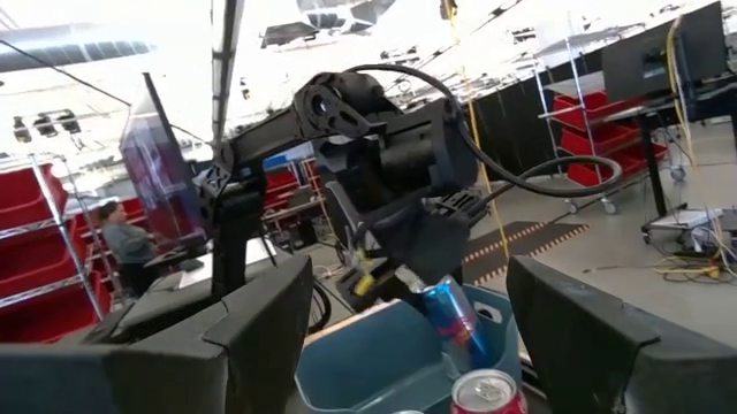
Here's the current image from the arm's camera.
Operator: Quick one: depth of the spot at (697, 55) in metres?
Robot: 2.19 metres from the camera.
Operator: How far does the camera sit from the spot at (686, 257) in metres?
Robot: 2.48 metres or so.
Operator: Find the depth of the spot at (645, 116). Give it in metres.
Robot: Approximately 2.78 metres.
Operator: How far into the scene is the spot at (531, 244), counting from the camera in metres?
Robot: About 3.56 metres.
